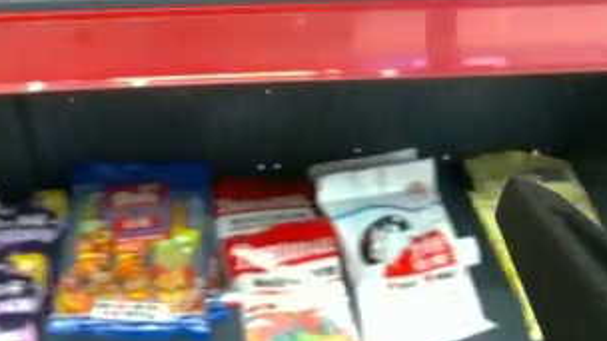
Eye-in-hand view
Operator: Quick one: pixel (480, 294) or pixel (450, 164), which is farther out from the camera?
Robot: pixel (450, 164)
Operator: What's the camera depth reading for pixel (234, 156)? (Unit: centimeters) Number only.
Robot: 80.2
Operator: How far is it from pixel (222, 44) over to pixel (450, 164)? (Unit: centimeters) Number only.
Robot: 58.1
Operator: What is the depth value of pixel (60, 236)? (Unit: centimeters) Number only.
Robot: 69.2
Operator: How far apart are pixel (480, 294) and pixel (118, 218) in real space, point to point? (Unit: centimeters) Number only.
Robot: 39.7
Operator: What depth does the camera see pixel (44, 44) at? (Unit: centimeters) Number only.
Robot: 32.4
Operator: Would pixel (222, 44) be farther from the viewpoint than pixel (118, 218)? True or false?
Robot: False.
